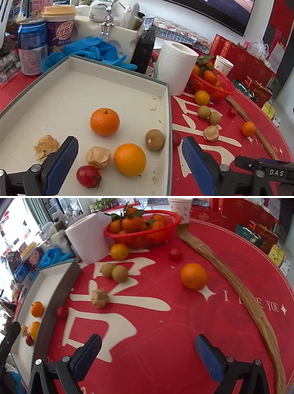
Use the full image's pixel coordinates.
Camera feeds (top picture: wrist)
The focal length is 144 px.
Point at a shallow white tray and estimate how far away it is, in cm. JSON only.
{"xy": [109, 79], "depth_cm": 28.2}
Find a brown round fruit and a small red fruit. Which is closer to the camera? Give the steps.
Brown round fruit: at (154, 137), depth ≈ 17.4 cm
Small red fruit: at (88, 176), depth ≈ 11.8 cm
Depths: 11.8 < 17.4
Closer to the camera: small red fruit
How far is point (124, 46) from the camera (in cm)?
29.9
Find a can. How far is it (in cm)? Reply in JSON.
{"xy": [32, 49], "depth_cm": 21.0}
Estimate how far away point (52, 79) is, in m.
0.232
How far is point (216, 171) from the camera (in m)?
0.063
